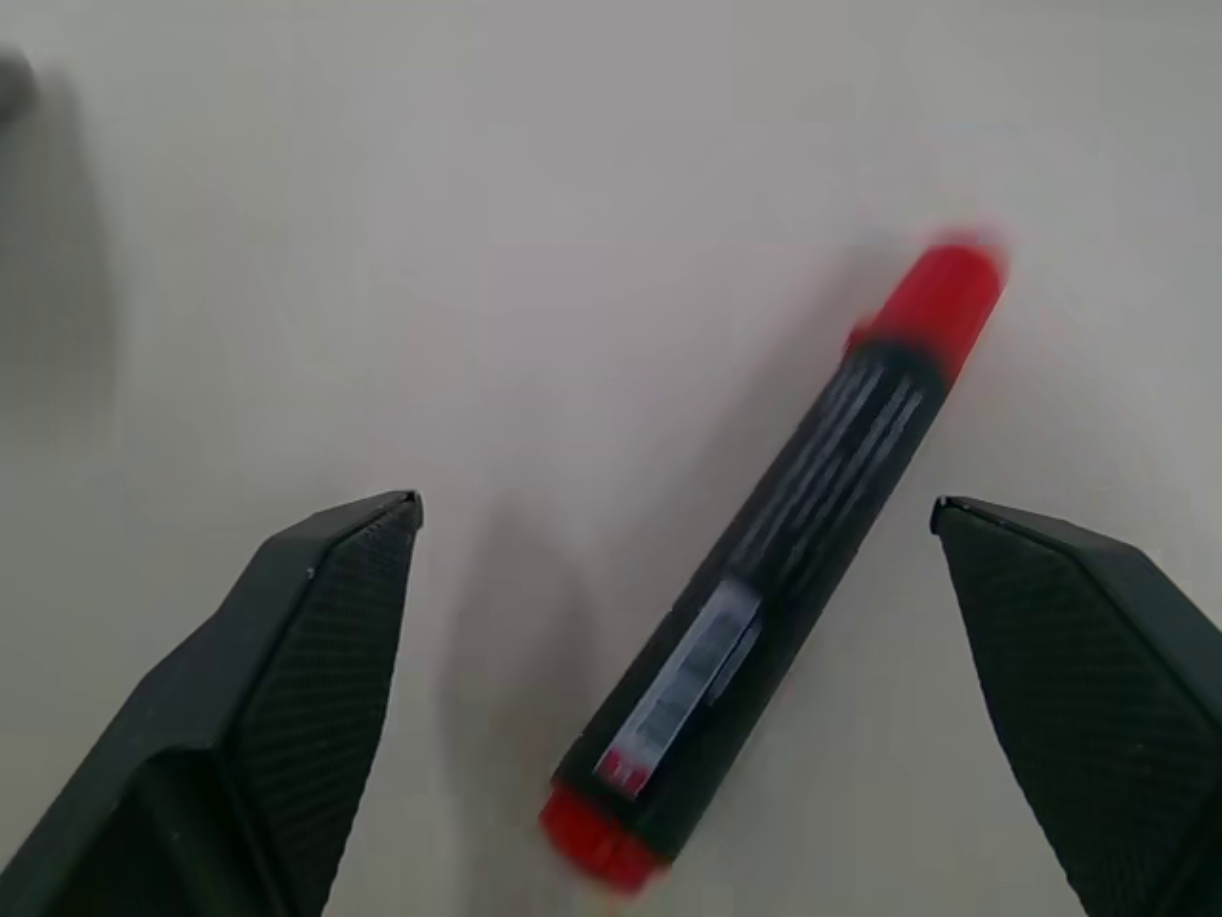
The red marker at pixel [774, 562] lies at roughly 10.9 centimetres from the camera.
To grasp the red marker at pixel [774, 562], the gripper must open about 1.8 centimetres.
